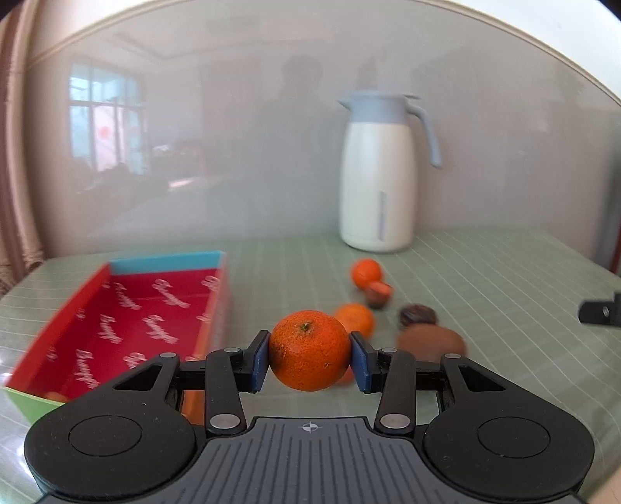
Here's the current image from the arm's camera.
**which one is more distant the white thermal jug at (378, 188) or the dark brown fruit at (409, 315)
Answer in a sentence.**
Between the dark brown fruit at (409, 315) and the white thermal jug at (378, 188), the one that lies farther from the camera is the white thermal jug.

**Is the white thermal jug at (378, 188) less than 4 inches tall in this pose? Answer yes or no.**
no

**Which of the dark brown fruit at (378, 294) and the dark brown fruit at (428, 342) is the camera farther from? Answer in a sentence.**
In terms of distance to the camera, between the dark brown fruit at (378, 294) and the dark brown fruit at (428, 342) the larger belongs to the dark brown fruit at (378, 294).

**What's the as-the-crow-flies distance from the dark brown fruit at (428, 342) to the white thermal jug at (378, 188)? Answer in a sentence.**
The distance from the dark brown fruit at (428, 342) to the white thermal jug at (378, 188) is 11.1 inches.

